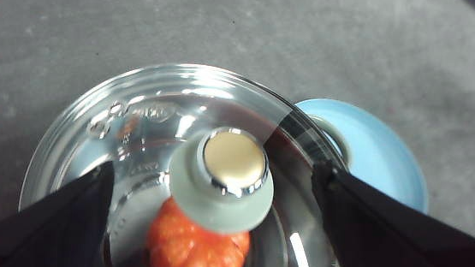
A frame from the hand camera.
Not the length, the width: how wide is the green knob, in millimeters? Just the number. 64
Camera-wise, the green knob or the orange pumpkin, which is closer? green knob
